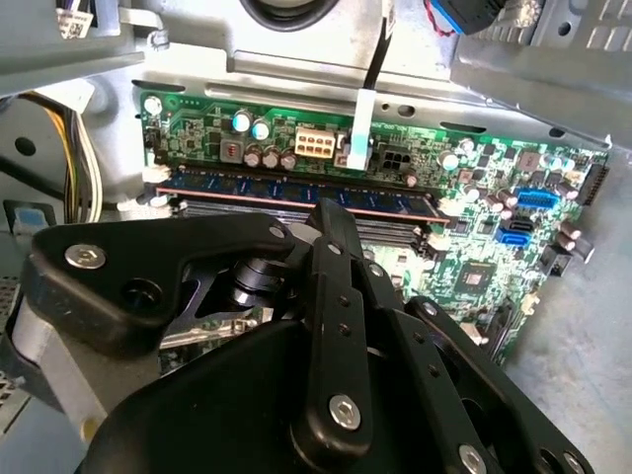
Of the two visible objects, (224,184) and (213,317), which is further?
(224,184)

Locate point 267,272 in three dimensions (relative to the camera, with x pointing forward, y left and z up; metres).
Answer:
(0.106, 0.013, -0.010)

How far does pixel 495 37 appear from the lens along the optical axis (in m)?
0.15

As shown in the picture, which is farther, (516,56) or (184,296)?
(516,56)

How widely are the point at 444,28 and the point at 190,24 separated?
11.9 cm

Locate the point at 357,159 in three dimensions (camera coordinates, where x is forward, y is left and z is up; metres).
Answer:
(0.182, -0.020, 0.036)

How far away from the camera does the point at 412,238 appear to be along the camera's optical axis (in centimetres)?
22.1

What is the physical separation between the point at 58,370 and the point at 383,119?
0.589 feet

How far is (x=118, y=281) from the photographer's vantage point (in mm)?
68

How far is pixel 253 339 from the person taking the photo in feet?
0.26

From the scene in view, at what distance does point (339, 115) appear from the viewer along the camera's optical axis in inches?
7.74

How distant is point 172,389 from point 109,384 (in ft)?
0.04

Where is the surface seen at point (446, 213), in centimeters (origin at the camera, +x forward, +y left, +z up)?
(20.0, -6.7, 1.1)

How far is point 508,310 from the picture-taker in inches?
9.59

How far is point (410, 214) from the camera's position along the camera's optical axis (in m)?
0.18

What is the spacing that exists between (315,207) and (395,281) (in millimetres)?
111

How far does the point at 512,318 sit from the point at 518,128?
11.5cm

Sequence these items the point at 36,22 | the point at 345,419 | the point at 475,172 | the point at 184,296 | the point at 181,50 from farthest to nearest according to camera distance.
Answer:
the point at 475,172, the point at 181,50, the point at 36,22, the point at 184,296, the point at 345,419

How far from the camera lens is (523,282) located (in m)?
0.25

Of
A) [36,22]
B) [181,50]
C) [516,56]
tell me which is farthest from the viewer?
[181,50]

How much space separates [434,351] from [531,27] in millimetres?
113

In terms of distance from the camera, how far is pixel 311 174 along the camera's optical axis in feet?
0.67

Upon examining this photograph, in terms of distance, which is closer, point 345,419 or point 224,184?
point 345,419
